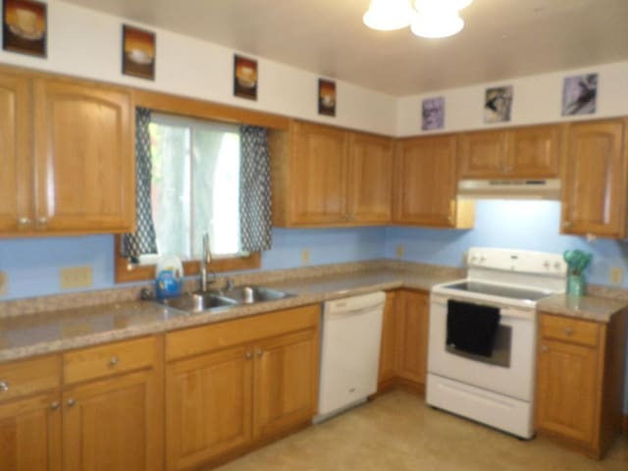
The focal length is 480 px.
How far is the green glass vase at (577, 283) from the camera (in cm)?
336.3
